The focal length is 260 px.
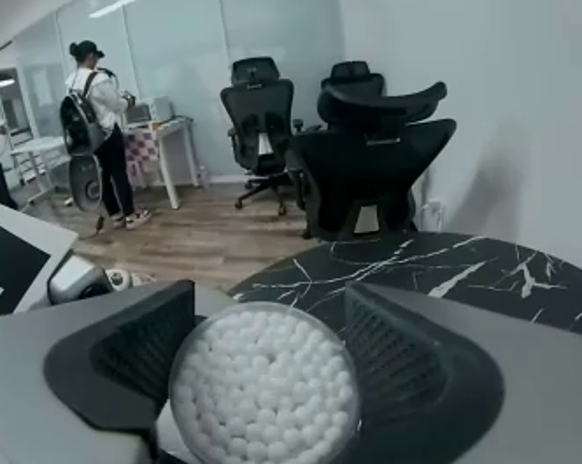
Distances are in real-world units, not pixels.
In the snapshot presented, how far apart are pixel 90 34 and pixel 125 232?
2.368m

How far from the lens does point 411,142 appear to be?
746 mm

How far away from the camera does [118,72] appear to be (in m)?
2.242

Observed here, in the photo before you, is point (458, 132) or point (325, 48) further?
point (325, 48)

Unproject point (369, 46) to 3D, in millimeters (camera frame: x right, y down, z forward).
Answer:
(756, -1622, 1959)

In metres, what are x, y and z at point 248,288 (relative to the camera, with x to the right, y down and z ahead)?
(-0.080, 0.109, 0.517)

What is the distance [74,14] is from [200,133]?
224.2 cm

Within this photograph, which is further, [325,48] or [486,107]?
[325,48]

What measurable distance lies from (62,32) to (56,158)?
1655 mm

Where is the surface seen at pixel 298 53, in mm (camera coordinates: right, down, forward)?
(104, -1634, 2076)

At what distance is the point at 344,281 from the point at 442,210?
0.976 m

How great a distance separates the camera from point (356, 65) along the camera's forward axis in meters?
1.929

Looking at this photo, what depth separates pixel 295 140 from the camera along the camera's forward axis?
2.536 ft

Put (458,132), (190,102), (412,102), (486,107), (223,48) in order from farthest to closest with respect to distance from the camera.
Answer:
(190,102) > (223,48) > (458,132) > (486,107) > (412,102)

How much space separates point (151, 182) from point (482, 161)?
3.228 meters

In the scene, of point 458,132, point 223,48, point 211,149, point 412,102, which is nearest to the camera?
point 412,102

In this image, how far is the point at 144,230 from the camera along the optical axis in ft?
7.404

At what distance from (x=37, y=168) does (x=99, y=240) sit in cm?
187.1

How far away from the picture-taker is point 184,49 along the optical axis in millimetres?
2092

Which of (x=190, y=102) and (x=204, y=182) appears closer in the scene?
(x=190, y=102)

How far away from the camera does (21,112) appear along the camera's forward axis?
2.472 meters

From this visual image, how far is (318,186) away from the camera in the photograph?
1002 mm

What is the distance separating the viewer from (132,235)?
7.213 ft
